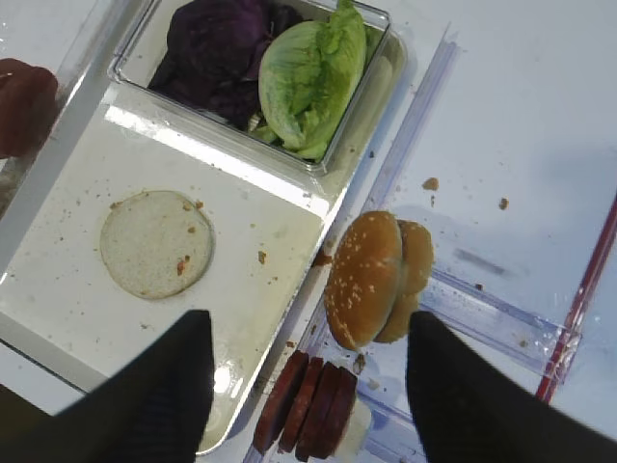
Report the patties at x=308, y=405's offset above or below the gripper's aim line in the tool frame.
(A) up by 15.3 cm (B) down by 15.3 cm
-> B
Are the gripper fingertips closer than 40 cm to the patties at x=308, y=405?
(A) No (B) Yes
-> B
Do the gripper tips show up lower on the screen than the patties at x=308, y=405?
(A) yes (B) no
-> B
